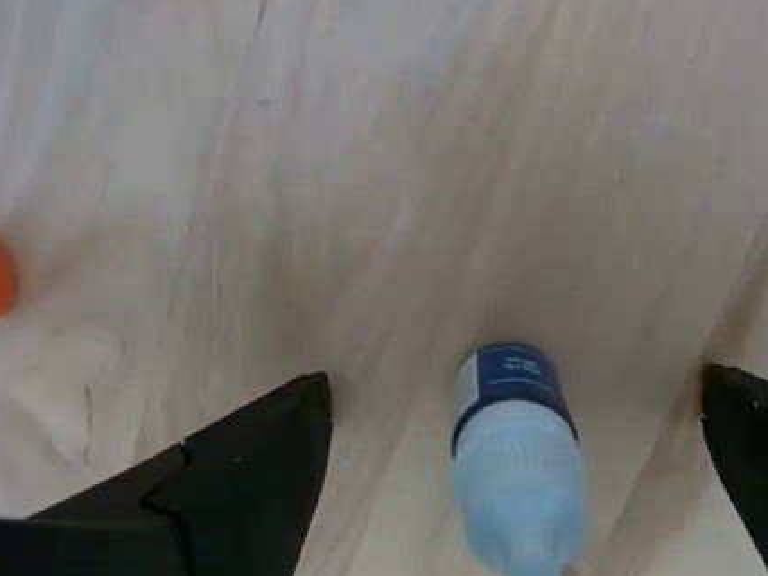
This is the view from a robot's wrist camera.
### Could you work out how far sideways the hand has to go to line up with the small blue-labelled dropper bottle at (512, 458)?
0.003 m left.

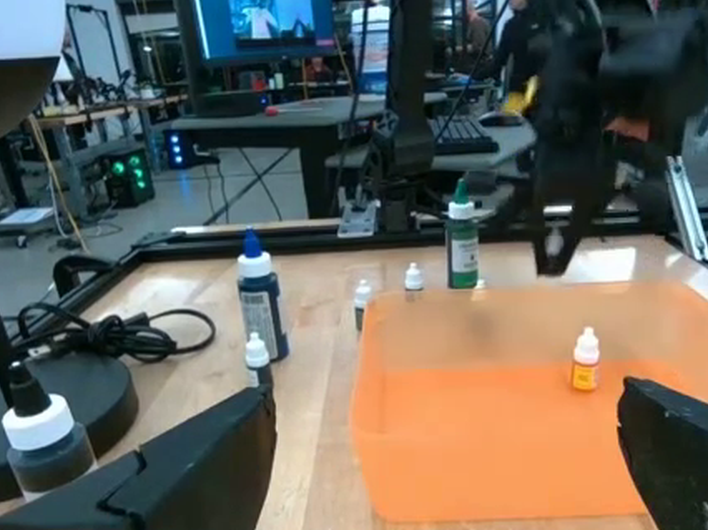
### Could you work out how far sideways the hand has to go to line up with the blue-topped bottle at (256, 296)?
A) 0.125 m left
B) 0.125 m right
A)

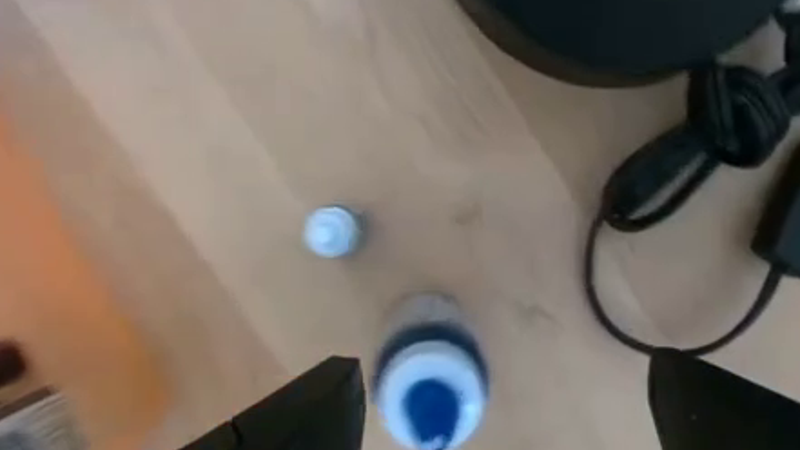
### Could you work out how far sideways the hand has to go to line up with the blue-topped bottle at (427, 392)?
0.017 m left.

